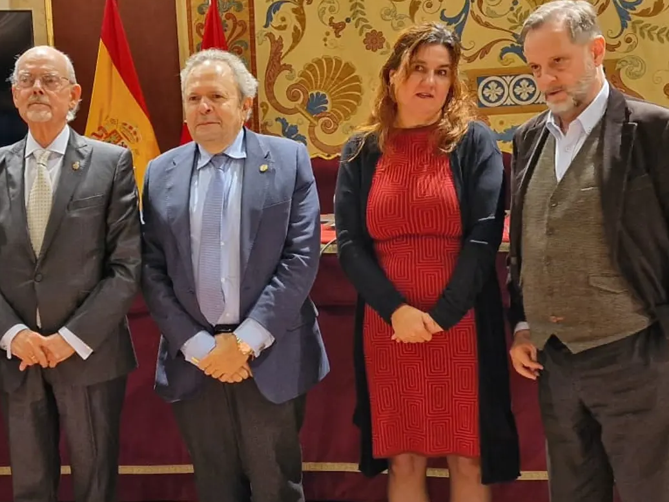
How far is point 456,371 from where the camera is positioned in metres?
2.03

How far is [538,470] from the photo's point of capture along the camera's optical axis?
2353 millimetres

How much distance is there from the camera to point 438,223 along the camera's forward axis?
1.99m

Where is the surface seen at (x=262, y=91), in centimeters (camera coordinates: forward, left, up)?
(418, 35, 77)

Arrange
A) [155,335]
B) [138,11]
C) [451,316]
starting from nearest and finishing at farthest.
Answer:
[451,316]
[155,335]
[138,11]

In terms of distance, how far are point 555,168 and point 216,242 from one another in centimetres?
78

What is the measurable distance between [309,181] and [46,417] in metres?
0.84

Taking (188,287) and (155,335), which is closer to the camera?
(188,287)

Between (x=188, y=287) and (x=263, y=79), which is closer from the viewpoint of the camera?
(x=188, y=287)

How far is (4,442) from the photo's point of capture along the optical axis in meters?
2.50

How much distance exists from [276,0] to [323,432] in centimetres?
235

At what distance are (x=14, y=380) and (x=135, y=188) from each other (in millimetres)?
534

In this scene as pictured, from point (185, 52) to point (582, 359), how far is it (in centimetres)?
305

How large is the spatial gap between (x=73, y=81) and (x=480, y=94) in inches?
88.2

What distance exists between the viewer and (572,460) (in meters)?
1.83

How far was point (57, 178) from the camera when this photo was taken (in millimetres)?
2041

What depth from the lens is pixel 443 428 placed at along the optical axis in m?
2.03

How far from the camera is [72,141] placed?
209 centimetres

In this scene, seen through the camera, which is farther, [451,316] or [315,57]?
[315,57]

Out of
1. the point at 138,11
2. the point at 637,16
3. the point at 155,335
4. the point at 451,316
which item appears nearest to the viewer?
the point at 451,316

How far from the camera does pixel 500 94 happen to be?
3885mm

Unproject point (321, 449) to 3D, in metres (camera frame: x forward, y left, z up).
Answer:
(2.48, 0.04, -0.57)

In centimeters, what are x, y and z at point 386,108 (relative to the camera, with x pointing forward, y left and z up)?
(208, -12, 34)
